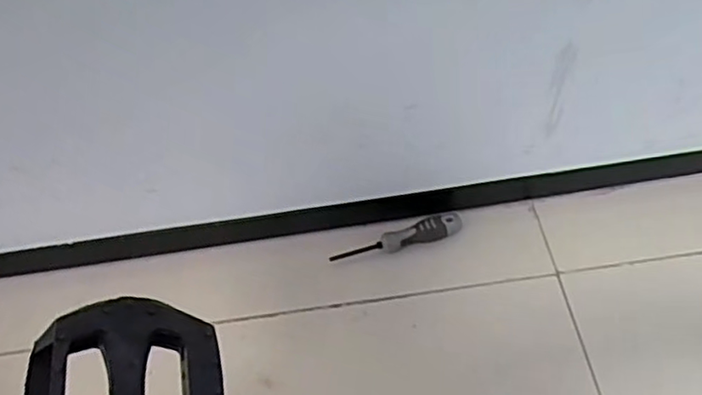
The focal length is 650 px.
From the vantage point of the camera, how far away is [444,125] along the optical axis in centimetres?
88.8

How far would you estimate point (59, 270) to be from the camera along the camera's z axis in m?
0.97

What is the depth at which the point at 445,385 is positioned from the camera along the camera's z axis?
0.80m

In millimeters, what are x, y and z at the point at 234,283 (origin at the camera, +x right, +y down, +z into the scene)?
(-175, 129, 978)

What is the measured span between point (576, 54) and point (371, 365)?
1.503 ft

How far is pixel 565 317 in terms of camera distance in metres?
0.83

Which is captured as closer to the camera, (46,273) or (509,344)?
(509,344)

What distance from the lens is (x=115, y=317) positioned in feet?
1.12

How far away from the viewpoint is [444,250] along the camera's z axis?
35.37 inches

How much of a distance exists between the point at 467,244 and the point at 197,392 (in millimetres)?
617

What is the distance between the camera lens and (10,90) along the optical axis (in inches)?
33.43

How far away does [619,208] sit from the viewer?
0.95 meters

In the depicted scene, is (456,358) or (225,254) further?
(225,254)

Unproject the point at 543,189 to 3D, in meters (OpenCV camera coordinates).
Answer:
(0.282, -0.012, 0.948)

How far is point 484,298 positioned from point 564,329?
0.11 meters

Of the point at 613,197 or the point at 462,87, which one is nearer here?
the point at 462,87

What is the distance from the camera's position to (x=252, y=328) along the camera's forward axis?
871 mm

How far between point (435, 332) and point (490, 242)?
15.5 centimetres

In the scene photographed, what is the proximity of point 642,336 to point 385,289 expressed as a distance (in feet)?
1.08

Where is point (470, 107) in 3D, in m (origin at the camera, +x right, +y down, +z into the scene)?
(0.160, -0.120, 0.866)

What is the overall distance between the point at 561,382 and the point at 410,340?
0.19m
